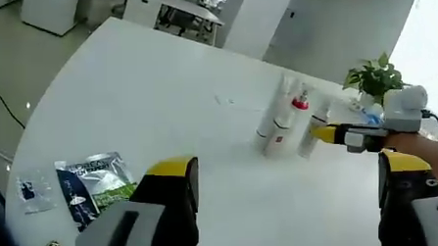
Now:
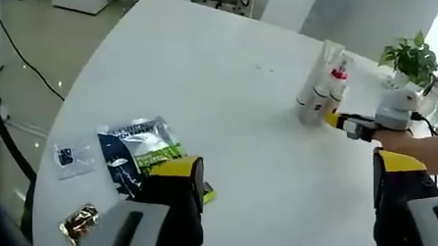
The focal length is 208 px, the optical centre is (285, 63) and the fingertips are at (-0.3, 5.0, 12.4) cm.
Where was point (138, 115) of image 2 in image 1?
[95, 151]
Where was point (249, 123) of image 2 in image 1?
[208, 159]
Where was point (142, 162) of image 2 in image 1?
[100, 201]
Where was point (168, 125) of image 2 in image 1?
[123, 162]
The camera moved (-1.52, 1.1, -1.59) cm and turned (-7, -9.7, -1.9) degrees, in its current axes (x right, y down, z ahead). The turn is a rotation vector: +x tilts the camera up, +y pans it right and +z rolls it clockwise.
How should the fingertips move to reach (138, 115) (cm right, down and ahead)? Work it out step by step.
Same point in image 1: (95, 151)
Lens distortion: too large to triangulate
Estimated depth: about 25.7 cm
Right of the camera: about -22.9 cm
Down from the camera: about 8.0 cm
From the fingertips = (right, down, depth) - fingertips = (-22.9, 8.0, 25.7) - (-0.3, 5.0, 12.4) = (-22.6, 3.0, 13.3) cm
Would the fingertips close on that exact spot? no
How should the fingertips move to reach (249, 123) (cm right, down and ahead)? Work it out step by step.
Same point in image 1: (208, 159)
Lens distortion: too large to triangulate
Estimated depth: about 37.1 cm
Right of the camera: about -6.8 cm
Down from the camera: about 11.2 cm
From the fingertips = (right, down, depth) - fingertips = (-6.8, 11.2, 37.1) - (-0.3, 5.0, 12.4) = (-6.5, 6.2, 24.7) cm
Would the fingertips close on that exact spot? no
